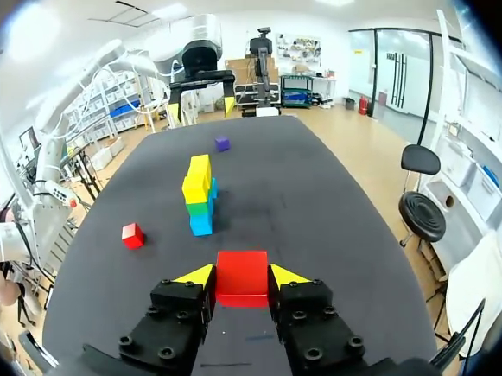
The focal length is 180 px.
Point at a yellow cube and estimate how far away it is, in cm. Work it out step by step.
Position in the image: (195, 188)
Endpoints: (194, 174), (196, 202)
Apparent size = √((196 - 194)² + (202 - 174)²) = 28 px
Real size ≈ 4.0 cm
Depth = focal length × real size / apparent size = 180 × 4.0 / 28 = 25.7 cm
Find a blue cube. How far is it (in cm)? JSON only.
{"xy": [201, 223], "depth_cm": 27.8}
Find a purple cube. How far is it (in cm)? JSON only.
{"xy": [222, 142], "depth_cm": 48.7}
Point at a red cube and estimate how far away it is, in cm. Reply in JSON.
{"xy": [132, 234], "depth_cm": 25.4}
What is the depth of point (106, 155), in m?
2.304
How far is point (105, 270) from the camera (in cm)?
23.0
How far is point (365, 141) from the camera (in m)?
2.271
